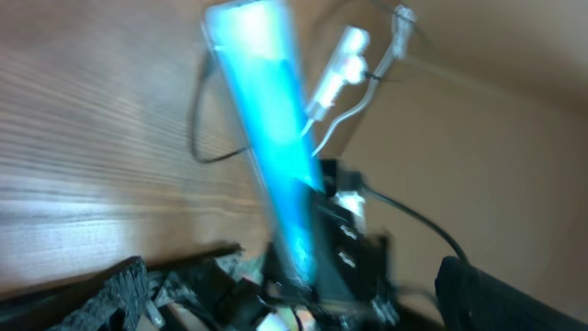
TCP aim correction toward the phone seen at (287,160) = left 0.3cm, then up 0.3cm
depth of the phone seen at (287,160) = 16.3cm
